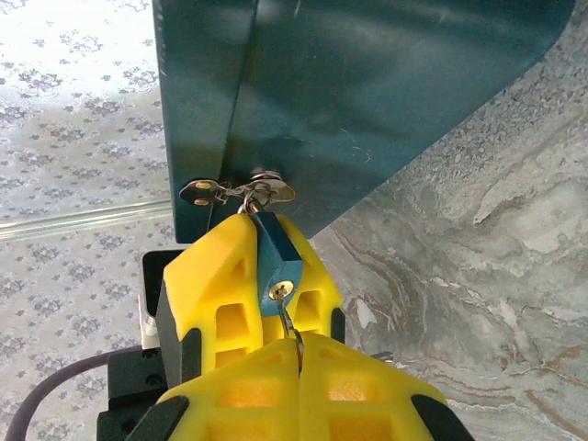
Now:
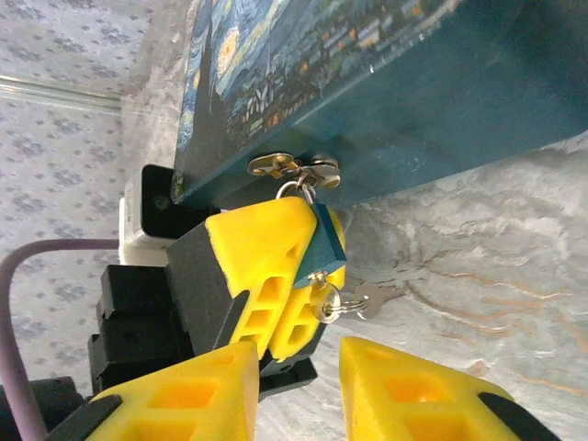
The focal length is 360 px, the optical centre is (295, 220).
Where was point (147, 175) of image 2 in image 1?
moved
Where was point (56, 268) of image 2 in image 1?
hidden
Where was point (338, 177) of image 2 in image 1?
moved
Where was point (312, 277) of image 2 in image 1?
moved
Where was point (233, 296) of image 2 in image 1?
moved
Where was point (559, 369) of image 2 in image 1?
out of view
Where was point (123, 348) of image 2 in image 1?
moved
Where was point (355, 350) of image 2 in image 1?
on the gripper
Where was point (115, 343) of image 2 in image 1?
moved
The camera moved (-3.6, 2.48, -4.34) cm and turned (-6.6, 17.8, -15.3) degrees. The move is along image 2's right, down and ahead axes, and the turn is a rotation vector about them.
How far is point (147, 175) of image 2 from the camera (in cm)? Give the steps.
Match in image 1: it moved, so can't triangulate
Depth ≈ 18.7 cm
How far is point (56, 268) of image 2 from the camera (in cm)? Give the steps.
Match in image 1: hidden, so can't triangulate
Depth ≈ 68.1 cm
